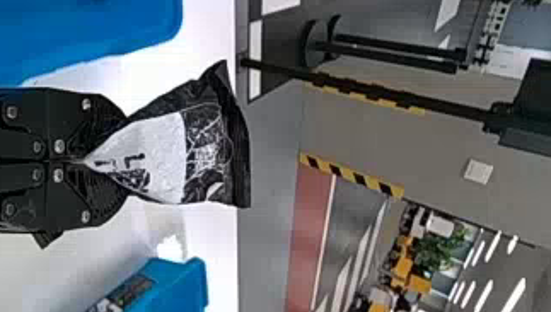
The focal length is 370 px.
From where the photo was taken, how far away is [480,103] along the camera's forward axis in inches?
88.32

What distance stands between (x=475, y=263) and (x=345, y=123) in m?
8.119

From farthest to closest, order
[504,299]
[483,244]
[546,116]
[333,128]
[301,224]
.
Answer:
[483,244] → [504,299] → [301,224] → [333,128] → [546,116]

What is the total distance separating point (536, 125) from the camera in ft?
4.341

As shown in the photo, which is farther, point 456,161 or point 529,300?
point 529,300

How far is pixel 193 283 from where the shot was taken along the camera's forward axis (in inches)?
21.07

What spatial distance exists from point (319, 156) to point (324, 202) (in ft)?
4.067

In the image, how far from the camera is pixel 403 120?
2.360 metres

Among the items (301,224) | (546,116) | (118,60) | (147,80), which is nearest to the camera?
(118,60)

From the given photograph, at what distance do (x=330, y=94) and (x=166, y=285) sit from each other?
222.5 centimetres

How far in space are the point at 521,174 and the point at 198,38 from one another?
7.245 ft

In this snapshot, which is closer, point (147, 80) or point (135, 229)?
point (147, 80)

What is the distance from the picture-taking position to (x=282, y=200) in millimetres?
2917

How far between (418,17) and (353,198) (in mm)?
2519

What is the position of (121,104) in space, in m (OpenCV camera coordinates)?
(-0.176, -0.059, 0.410)

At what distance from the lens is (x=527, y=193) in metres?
2.152

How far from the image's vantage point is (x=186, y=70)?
0.485 meters

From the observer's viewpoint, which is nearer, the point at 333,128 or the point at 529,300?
the point at 333,128

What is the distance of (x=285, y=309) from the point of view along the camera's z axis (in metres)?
3.956

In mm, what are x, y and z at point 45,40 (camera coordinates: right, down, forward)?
(-178, -90, 272)

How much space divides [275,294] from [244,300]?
0.674 m

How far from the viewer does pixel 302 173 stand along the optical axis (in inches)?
122.51

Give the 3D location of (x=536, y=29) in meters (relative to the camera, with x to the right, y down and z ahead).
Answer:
(7.179, -3.490, 10.725)
